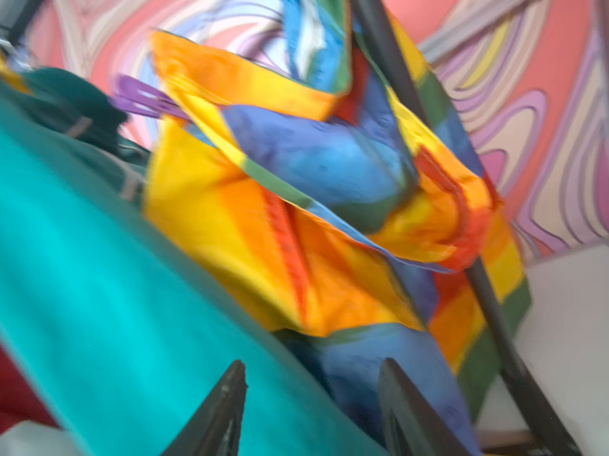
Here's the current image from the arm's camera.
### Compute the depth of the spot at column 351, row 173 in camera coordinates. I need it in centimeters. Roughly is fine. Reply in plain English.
The camera is separated from the spot at column 351, row 173 by 20 centimeters.

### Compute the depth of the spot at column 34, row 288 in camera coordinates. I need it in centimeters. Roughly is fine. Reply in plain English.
The camera is separated from the spot at column 34, row 288 by 12 centimeters.

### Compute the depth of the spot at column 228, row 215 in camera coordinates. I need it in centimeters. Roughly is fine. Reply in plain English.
The camera is separated from the spot at column 228, row 215 by 17 centimeters.

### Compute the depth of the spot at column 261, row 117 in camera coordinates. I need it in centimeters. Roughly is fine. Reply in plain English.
The camera is separated from the spot at column 261, row 117 by 18 centimeters.

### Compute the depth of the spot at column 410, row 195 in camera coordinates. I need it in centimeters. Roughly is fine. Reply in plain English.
The camera is separated from the spot at column 410, row 195 by 24 centimeters.

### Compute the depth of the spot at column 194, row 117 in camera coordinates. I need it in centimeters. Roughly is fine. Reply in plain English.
The camera is separated from the spot at column 194, row 117 by 16 centimeters.

